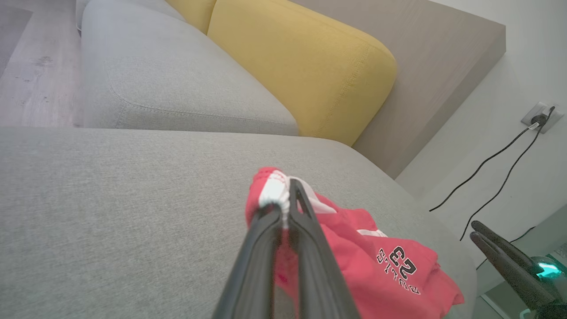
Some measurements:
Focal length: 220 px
[request] quick check: the surface at (95, 52) or the surface at (129, 36) closer to cam?
[reply] The surface at (95, 52) is closer to the camera.
[request] The yellow back cushion at (301, 67) vs the surface at (168, 78): how much deeper into the scene is the first?
[reply] Depth difference is 26.3cm.
[request] The surface at (414, 233) closer than 53cm to the lens?
[reply] Yes.
[request] In this picture, how far from the camera is the surface at (163, 27)?
[reply] Maybe 87.6cm.
